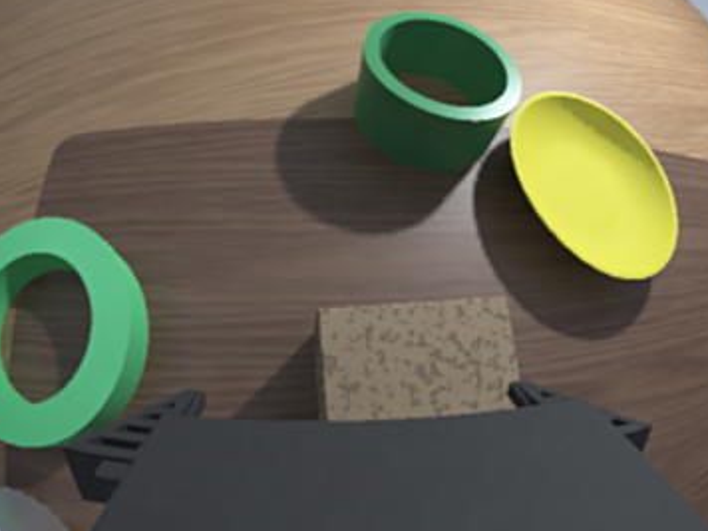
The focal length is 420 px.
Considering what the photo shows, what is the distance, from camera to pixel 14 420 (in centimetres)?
13.5

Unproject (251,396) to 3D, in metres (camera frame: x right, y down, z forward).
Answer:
(-0.046, 0.060, 0.180)

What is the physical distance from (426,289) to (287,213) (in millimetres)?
82

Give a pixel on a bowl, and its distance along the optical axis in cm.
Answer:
(593,183), 24.8 cm

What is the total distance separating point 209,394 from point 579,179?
0.256 metres

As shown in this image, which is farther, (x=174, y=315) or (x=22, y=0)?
(x=22, y=0)

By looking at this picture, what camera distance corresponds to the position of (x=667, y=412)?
20.1cm

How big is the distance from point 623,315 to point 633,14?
1.396ft

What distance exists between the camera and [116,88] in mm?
236

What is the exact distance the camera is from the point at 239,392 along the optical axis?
179mm

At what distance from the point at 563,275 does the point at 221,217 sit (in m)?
0.195

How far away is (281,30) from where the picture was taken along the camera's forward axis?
0.270 m

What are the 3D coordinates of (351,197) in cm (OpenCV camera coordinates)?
(-0.1, -3.6, 22.3)

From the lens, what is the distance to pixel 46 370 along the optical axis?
16.7 centimetres

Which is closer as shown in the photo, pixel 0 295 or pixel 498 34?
pixel 0 295

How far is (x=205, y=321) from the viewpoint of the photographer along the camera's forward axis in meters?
0.189

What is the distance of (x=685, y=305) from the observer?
9.06 inches
